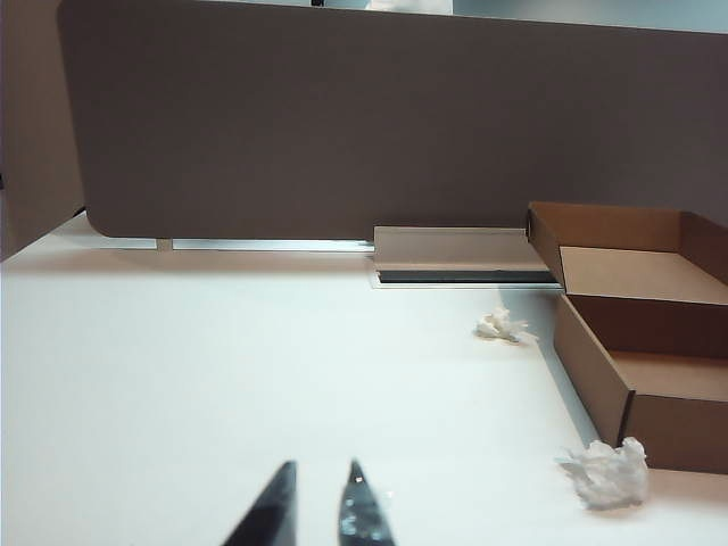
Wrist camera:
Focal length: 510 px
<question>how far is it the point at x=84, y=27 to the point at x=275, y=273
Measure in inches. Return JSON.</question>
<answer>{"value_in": 15.6}</answer>
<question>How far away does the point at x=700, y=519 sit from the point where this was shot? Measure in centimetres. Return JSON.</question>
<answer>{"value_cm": 33.9}</answer>
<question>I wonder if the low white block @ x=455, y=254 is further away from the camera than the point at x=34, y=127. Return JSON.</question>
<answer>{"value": false}</answer>
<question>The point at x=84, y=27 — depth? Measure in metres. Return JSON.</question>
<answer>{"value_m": 0.662}</answer>
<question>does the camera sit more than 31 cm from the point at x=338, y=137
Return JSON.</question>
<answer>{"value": true}</answer>
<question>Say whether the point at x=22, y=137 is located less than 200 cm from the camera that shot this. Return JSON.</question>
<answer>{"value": true}</answer>
